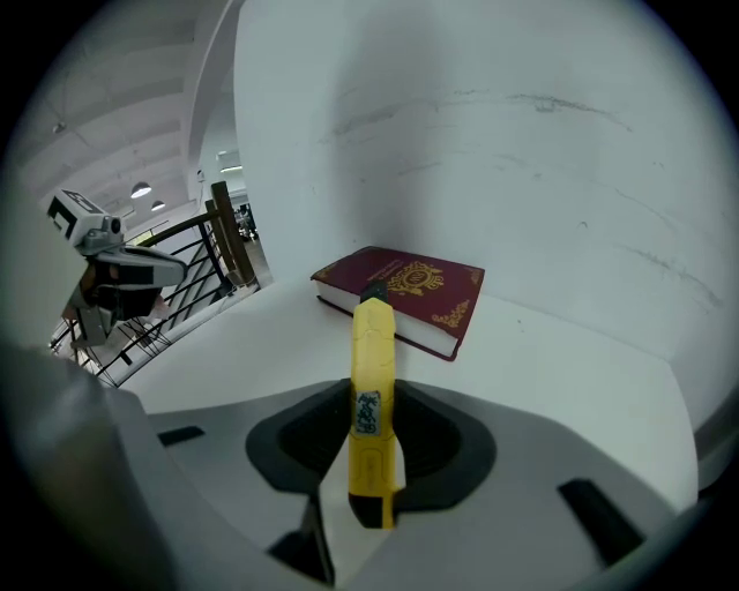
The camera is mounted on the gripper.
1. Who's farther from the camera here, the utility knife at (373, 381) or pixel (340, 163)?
Pixel (340, 163).
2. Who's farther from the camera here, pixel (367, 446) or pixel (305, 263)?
Pixel (305, 263).
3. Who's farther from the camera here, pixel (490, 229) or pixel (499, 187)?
Pixel (490, 229).
